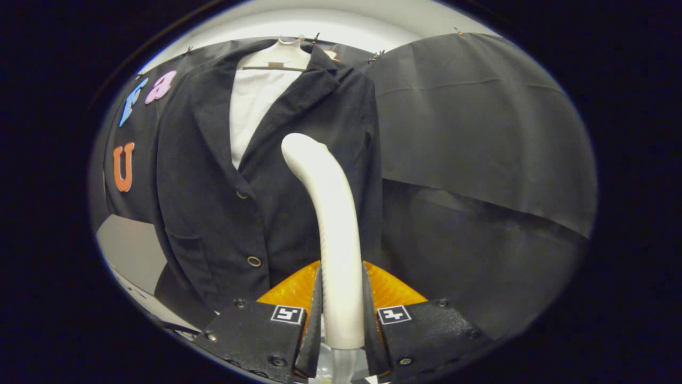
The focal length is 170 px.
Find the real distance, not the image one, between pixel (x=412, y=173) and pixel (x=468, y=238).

roughly 24.8 cm

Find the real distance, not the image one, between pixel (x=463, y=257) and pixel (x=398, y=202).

roughly 26.2 cm

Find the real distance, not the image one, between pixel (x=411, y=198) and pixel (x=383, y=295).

roughly 40.1 cm

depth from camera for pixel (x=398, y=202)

I'd estimate 49.1 cm.

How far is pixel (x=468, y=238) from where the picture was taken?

Maybe 30.8 cm.

